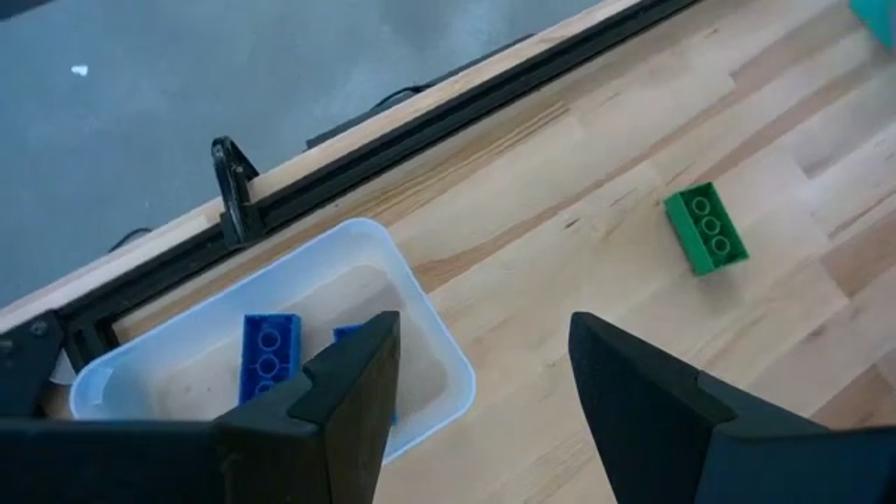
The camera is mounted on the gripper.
[request] In the photo, is the green block at column 695, row 209 right or left of the blue block at column 272, row 345?
[reply] Right
[request] in the picture, is the blue block at column 272, row 345 down or up relative to the green block at column 695, row 209?
[reply] Down
[request] Is the green block at column 695, row 209 less than 80 millimeters wide?
[reply] Yes
